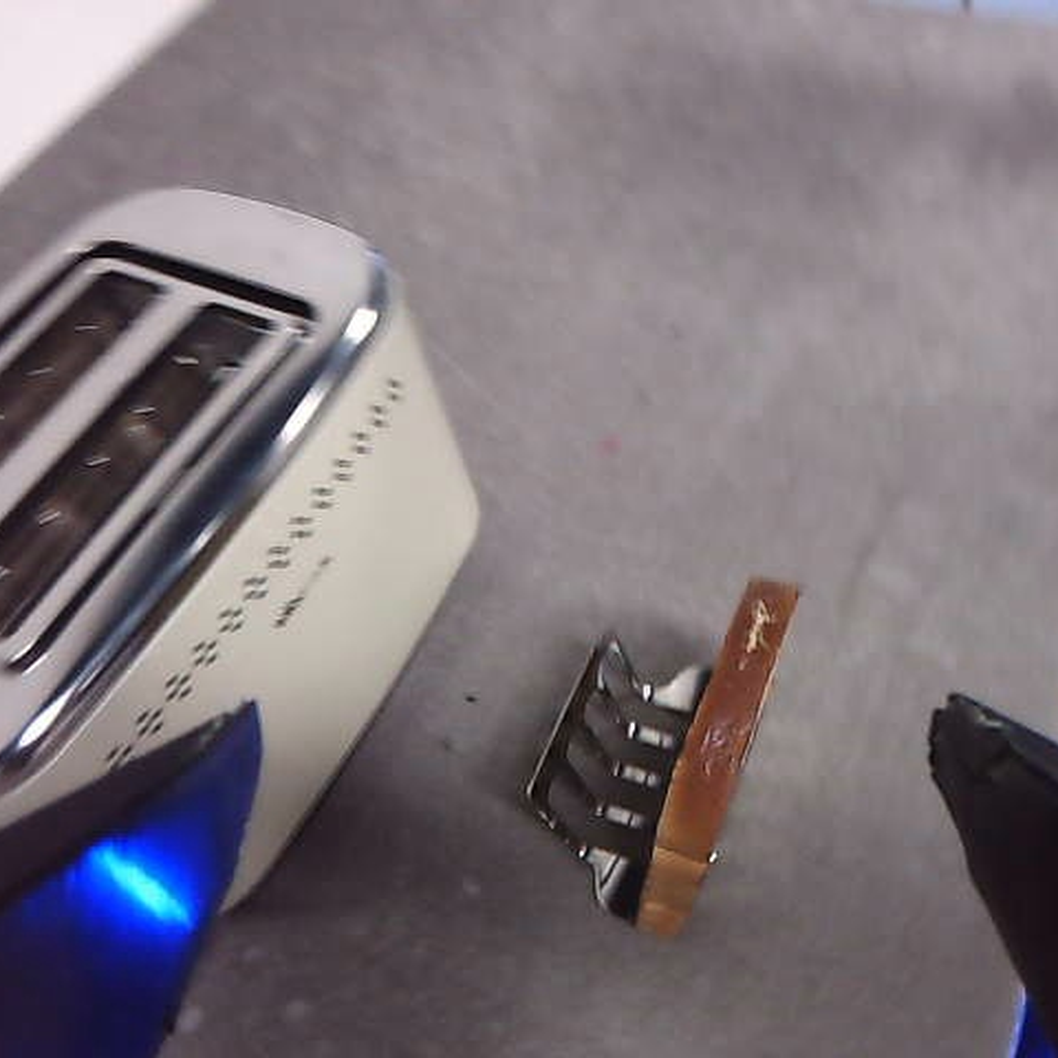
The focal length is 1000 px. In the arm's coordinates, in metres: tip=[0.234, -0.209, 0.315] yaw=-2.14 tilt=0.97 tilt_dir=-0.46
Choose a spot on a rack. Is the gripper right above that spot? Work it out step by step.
Rack: at (607, 761)
Going straight down, the gripper lands at: (742, 1054)
Offset right in the image: about -0.046 m
Offset up in the image: about 0.108 m
Image right, in the arm's axes = (cos(yaw), sin(yaw)) = (cos(-2.14), sin(-2.14)) = (-0.539, -0.842)
Image up, in the arm's axes = (-sin(yaw), cos(yaw)) = (0.842, -0.539)
Move = offset right * image right + offset up * image up = -0.046 * (-0.539, -0.842) + 0.108 * (0.842, -0.539) = (0.116, -0.019) m
Goal = tip + move = (0.234, -0.209) + (0.116, -0.019) = (0.350, -0.228) m
Length of the move = sqrt(0.116^2 + (-0.019)^2) = 0.118 m
Lined up (within 0.02 m)? 0.118 >= 0.02, so no
